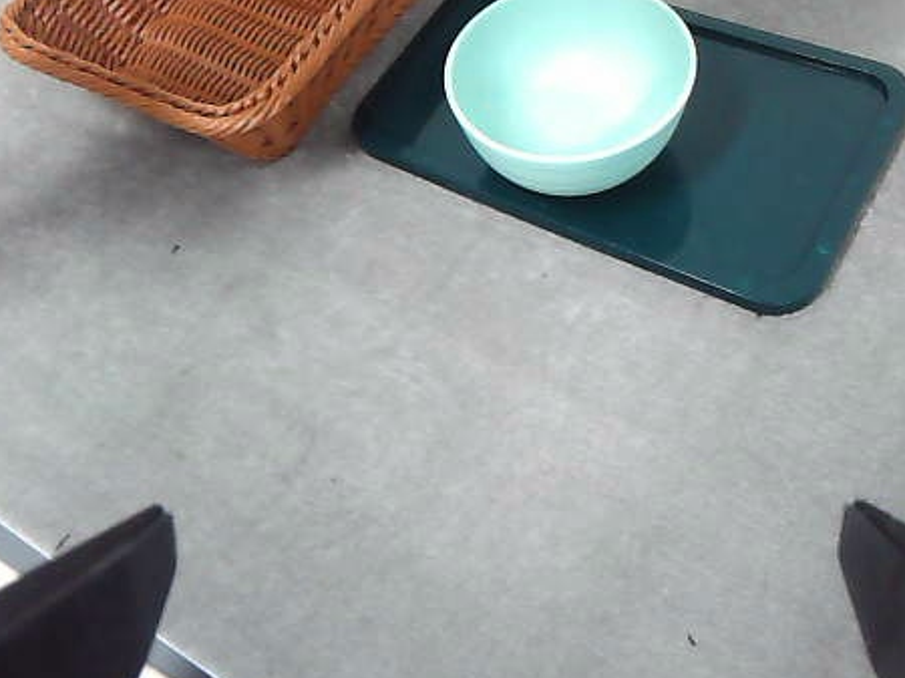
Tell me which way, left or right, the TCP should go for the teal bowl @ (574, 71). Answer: Right.
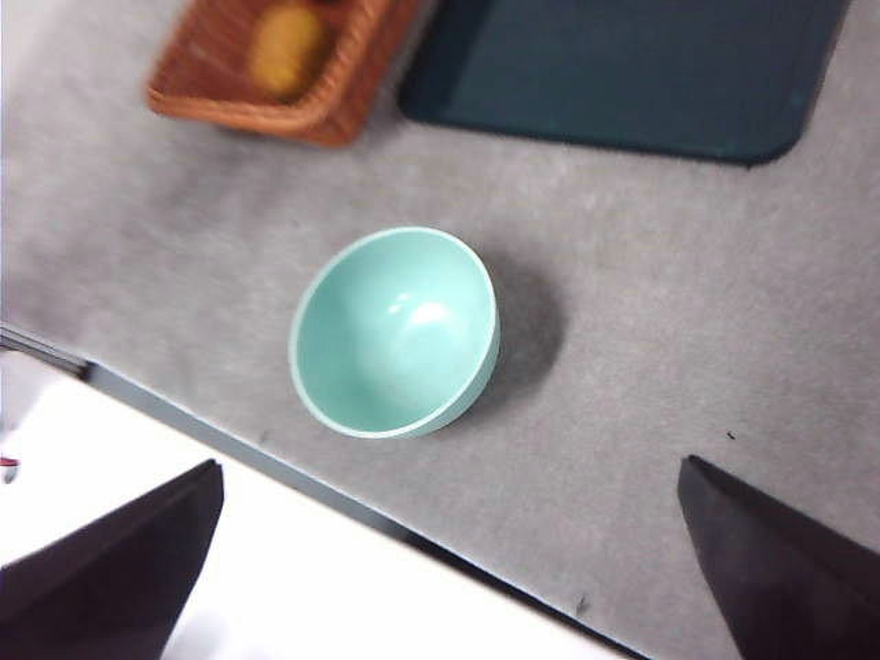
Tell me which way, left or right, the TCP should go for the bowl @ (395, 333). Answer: Left.
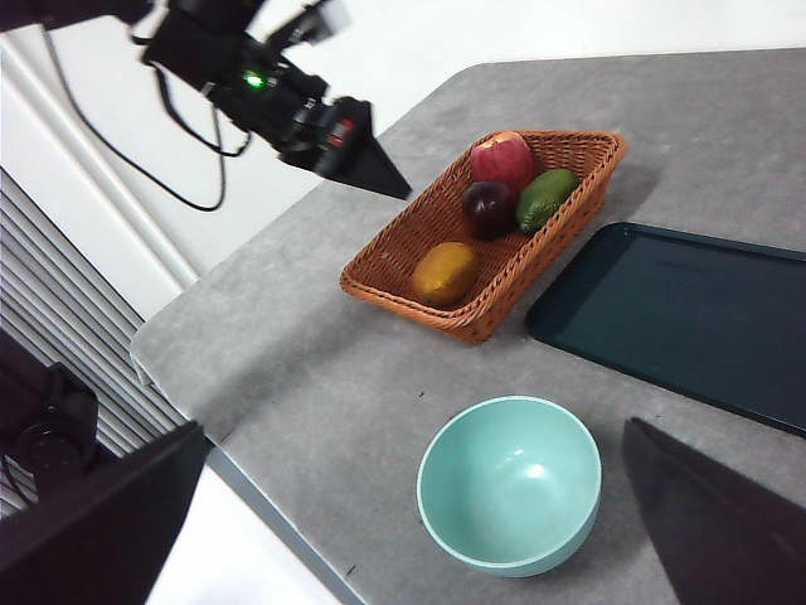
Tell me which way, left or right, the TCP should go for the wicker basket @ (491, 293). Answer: Right.
